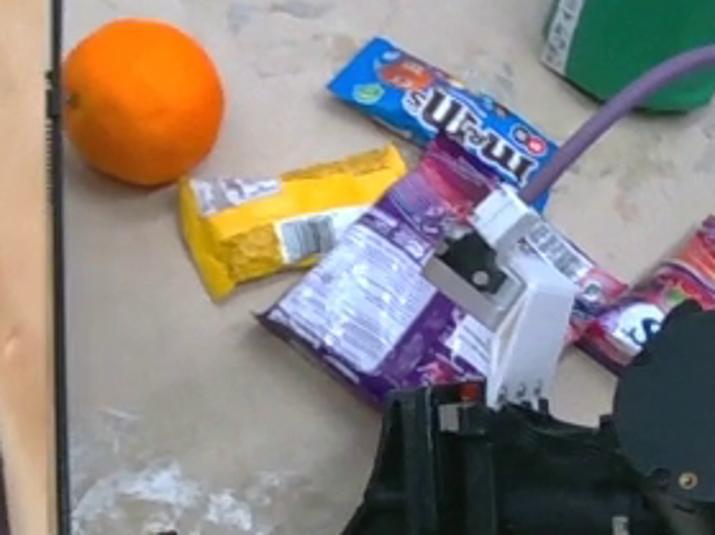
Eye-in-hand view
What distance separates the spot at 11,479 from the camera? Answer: Around 10.0 in.
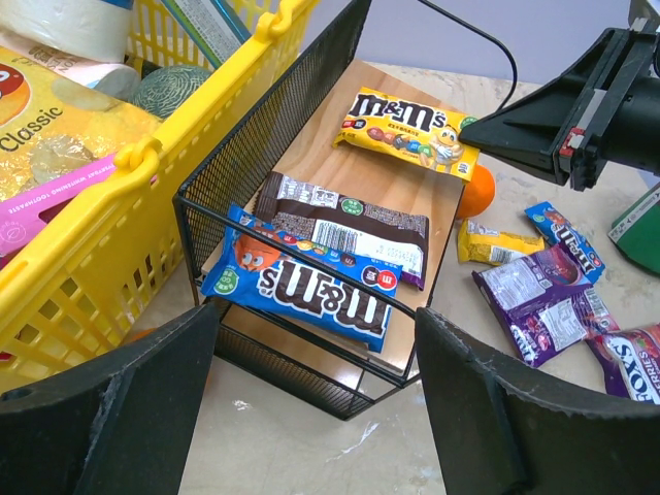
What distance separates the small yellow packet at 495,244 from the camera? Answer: Around 20.9 in.
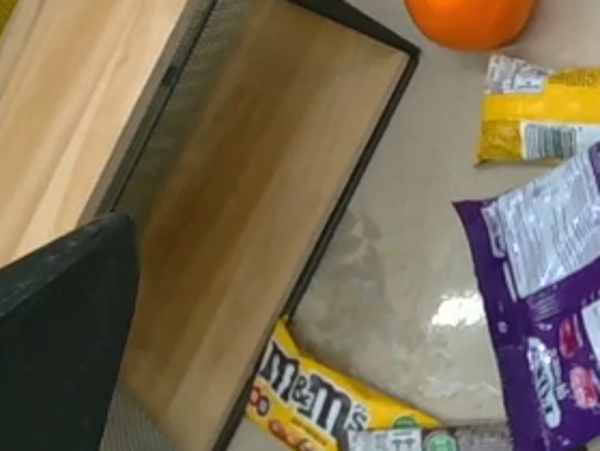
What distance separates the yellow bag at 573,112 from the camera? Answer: Around 16.2 in.
